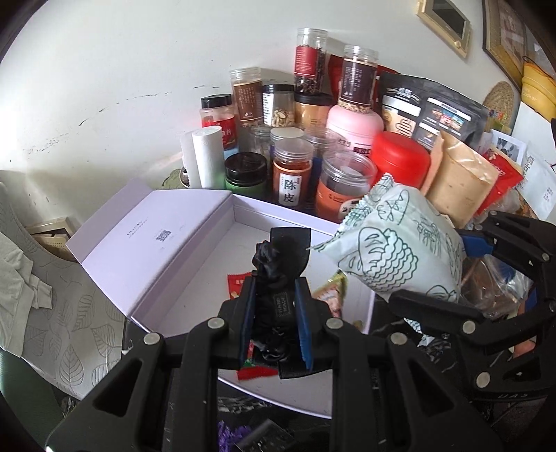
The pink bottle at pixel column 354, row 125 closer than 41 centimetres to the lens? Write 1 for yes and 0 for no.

1

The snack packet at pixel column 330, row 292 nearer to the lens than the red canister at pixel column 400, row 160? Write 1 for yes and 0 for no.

1

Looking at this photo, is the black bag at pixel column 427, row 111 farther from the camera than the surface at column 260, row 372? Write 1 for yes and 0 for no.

1

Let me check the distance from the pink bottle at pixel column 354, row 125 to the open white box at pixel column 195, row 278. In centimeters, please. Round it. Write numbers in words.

Thirty-four centimetres

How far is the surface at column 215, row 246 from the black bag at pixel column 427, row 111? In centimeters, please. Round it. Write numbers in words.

Forty-three centimetres

